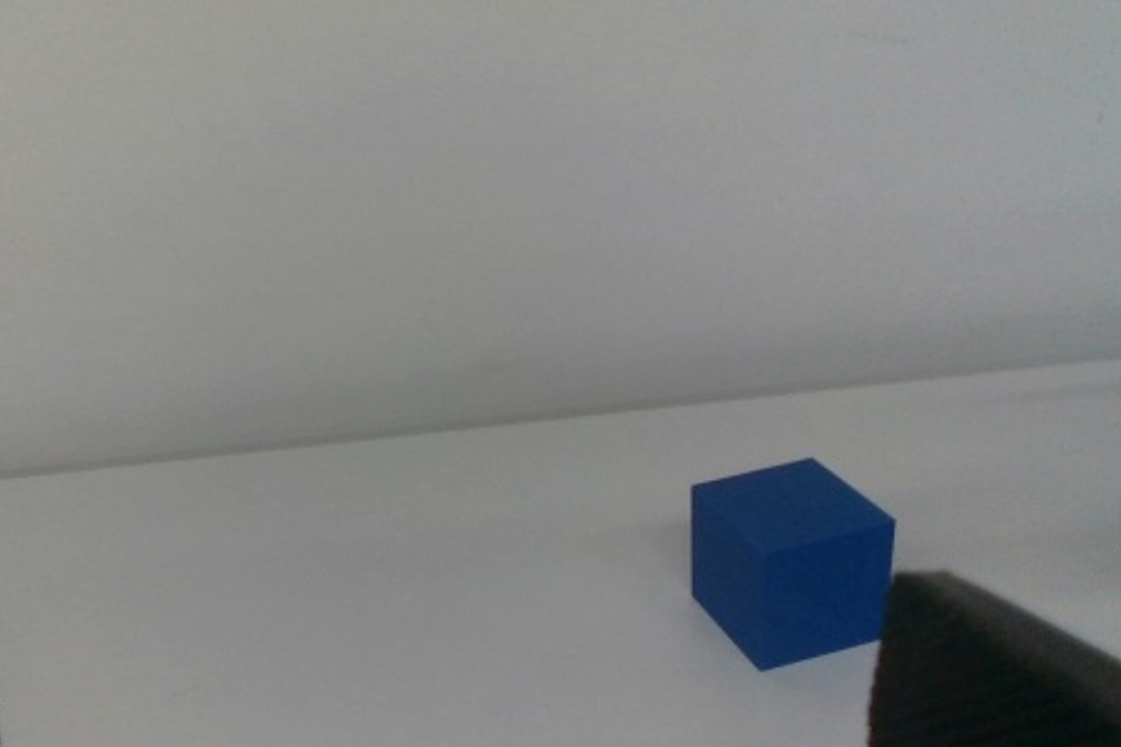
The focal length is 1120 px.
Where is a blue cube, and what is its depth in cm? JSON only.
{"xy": [793, 539], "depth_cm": 38.9}
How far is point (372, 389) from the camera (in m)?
0.64
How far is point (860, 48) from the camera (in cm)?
57.4
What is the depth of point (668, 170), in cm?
59.6
